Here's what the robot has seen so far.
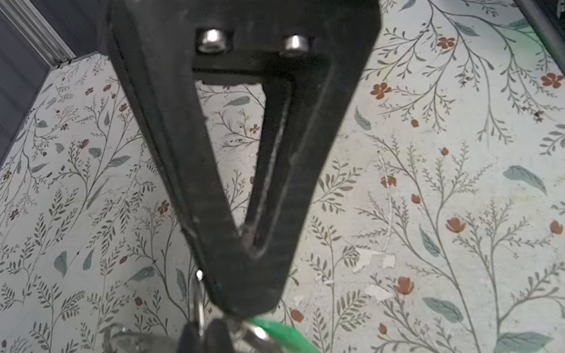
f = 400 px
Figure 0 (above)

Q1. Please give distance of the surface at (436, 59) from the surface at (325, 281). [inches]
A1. Somewhere around 9.0 in.

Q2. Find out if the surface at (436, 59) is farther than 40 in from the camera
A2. nope

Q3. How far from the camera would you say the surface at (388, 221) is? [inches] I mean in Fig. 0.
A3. The camera is 13.8 in from the surface at (388, 221).

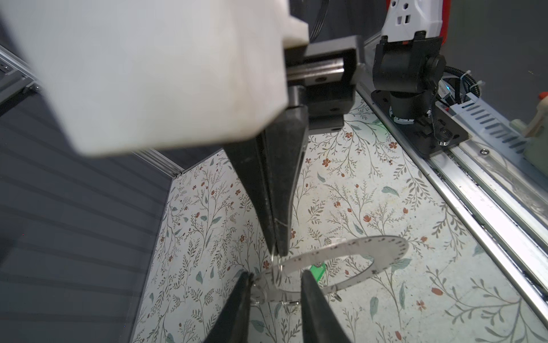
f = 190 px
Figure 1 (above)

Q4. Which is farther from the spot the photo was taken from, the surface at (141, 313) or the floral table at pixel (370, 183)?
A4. The surface at (141, 313), I'd say.

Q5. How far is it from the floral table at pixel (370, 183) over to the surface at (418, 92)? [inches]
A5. Roughly 6.0 in.

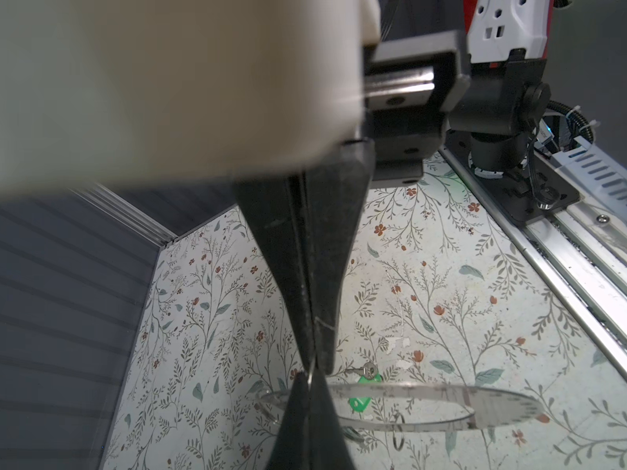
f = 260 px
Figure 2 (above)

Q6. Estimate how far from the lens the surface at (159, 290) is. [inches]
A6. That's 24.8 in.

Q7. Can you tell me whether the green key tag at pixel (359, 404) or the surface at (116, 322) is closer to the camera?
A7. The green key tag at pixel (359, 404) is closest.

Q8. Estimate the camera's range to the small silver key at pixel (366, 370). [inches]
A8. 12.7 in from the camera.

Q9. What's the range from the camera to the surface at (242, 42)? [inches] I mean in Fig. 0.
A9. About 3.5 in from the camera.

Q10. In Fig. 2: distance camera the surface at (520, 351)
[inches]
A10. About 10.5 in.

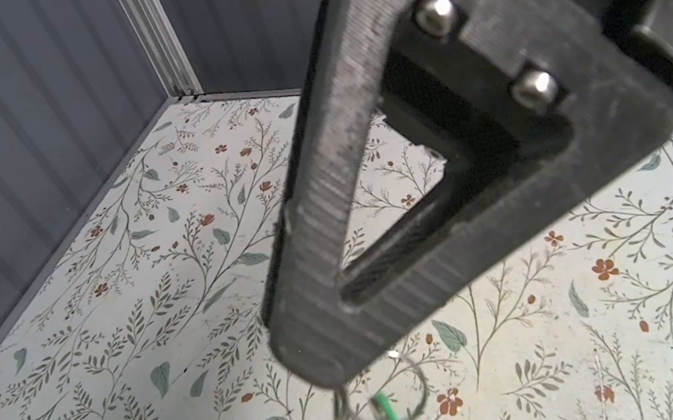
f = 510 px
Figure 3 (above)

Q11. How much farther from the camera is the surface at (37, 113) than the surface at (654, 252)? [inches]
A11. By about 7.4 in.

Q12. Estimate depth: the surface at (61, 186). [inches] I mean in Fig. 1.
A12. It's about 19.3 in away.

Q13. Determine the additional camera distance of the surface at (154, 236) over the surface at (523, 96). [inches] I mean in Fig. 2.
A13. About 19.3 in.

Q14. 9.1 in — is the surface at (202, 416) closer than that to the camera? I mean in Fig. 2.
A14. nope

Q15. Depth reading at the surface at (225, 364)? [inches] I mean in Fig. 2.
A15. Close to 16.9 in.

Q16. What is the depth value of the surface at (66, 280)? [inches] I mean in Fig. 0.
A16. Estimated at 16.5 in.

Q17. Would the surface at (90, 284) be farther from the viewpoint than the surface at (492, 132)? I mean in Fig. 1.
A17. yep

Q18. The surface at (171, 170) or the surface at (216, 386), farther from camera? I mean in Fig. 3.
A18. Probably the surface at (171, 170).

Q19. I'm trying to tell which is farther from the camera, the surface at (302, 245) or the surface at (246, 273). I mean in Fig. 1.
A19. The surface at (302, 245), by depth.

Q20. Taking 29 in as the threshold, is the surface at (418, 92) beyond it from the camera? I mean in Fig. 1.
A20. nope

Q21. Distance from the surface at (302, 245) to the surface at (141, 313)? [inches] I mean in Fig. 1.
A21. Just about 18.2 in.

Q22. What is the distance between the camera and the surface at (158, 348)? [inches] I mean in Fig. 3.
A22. Around 18.8 in.

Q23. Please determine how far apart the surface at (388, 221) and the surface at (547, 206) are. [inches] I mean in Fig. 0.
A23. Approximately 4.0 in.

